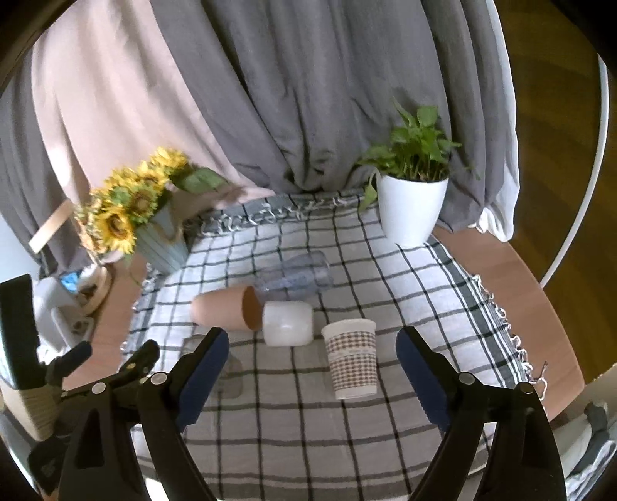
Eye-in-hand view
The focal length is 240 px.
Operator: Determine whether the white cup @ (x=288, y=320) is narrower than 100 mm. (Y/N)
Robot: Y
Operator: Who's farther from the camera here, the white potted plant @ (x=405, y=171) or the patterned paper cup @ (x=350, y=340)?
Robot: the white potted plant
Operator: please estimate depth for the plaid cloth @ (x=285, y=441)
(Unit: millimeters)
Robot: 243 mm
